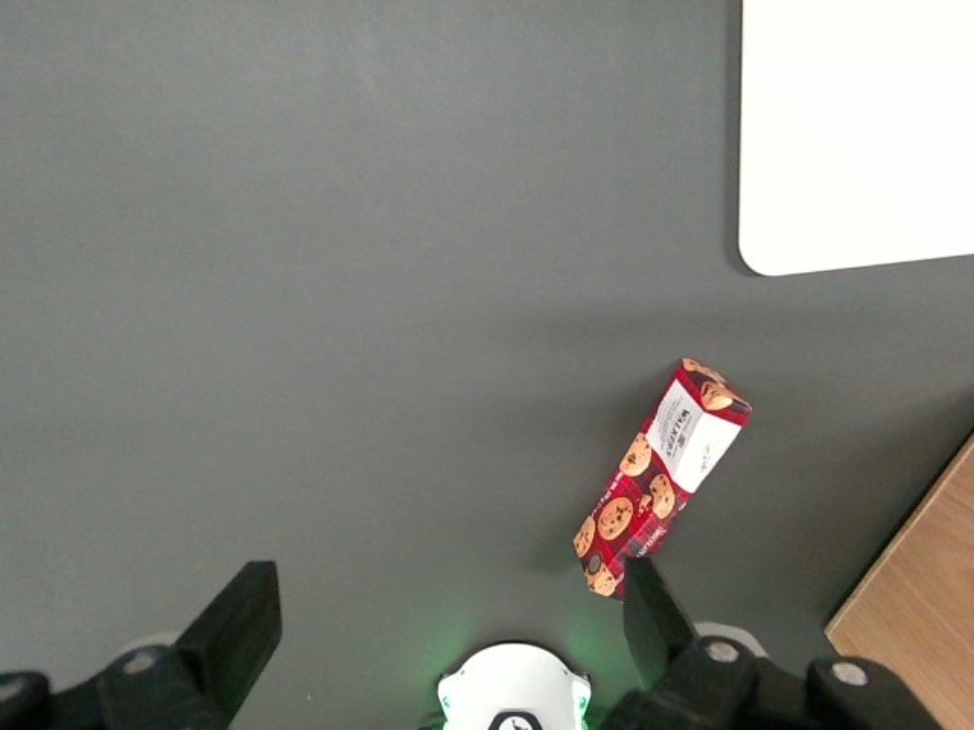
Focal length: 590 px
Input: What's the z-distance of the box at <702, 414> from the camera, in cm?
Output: 51.8 centimeters
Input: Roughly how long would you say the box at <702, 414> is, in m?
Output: 0.250 meters
